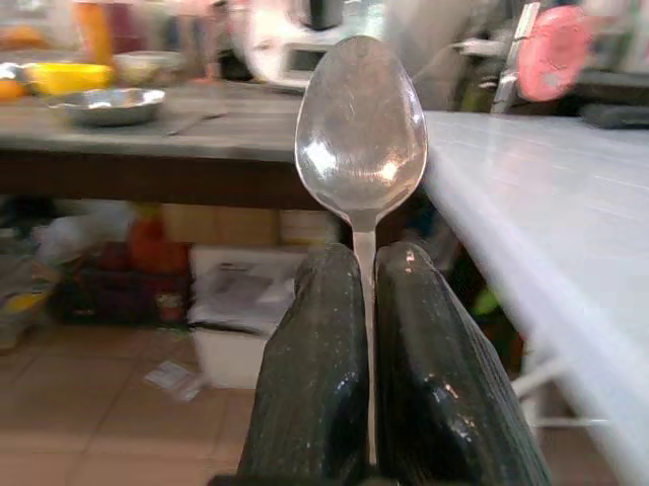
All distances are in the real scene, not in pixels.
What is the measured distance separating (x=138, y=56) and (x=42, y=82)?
24.8 cm

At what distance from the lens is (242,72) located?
3.346ft

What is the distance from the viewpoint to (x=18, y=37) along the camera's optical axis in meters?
0.890

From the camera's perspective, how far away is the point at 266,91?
89.9 centimetres

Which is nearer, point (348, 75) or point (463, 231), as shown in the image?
point (348, 75)

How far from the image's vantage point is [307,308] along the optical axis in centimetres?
7.0

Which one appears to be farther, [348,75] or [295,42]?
[295,42]

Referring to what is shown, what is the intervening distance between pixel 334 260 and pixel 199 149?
46.5 cm

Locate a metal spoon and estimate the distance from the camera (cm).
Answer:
(360, 133), 12.2 cm

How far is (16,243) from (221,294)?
61.3cm

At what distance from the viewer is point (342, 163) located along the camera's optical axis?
12.1cm

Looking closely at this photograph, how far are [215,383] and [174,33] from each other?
0.911 meters

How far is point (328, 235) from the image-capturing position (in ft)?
3.798

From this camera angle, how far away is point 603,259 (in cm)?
27.8

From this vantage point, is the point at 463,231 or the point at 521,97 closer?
the point at 463,231

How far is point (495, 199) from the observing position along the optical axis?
37.3cm

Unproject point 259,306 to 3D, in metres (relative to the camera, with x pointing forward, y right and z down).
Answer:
(0.952, -0.147, 0.158)

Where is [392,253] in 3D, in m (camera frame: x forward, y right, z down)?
(0.093, 0.016, 0.004)
